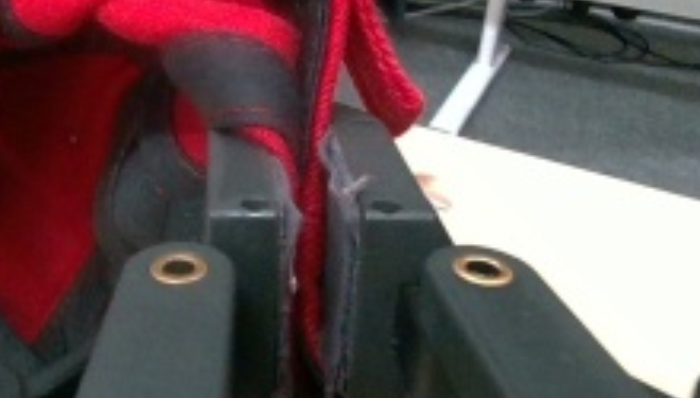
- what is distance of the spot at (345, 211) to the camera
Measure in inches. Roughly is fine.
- Roughly 3 inches
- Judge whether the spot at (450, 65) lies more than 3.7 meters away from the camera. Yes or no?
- No
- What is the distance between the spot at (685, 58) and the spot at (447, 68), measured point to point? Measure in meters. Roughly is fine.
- Roughly 0.64 meters
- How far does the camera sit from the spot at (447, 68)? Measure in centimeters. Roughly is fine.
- Roughly 191 centimeters
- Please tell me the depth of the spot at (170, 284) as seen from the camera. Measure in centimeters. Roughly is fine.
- Roughly 7 centimeters
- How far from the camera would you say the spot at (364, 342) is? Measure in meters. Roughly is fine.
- Roughly 0.09 meters
